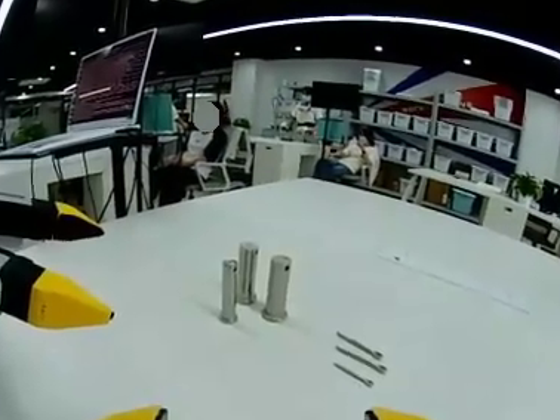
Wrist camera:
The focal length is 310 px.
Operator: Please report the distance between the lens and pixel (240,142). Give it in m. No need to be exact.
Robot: 3.8m
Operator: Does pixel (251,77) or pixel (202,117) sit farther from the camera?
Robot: pixel (251,77)
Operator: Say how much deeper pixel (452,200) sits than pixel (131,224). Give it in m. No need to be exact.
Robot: 3.7m
